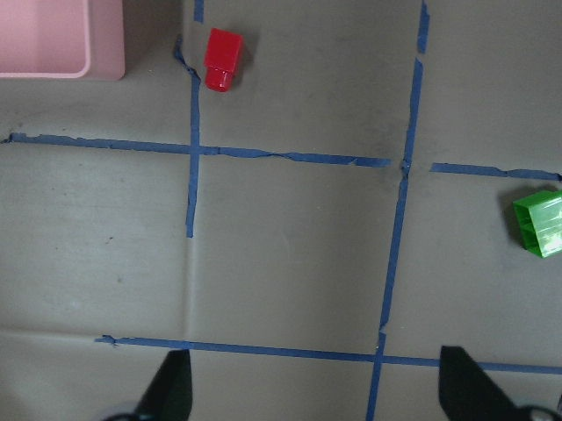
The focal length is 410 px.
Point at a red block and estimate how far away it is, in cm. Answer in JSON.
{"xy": [223, 56], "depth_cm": 40.8}
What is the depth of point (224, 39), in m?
0.406
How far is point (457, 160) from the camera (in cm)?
45.7
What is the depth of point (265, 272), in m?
0.485
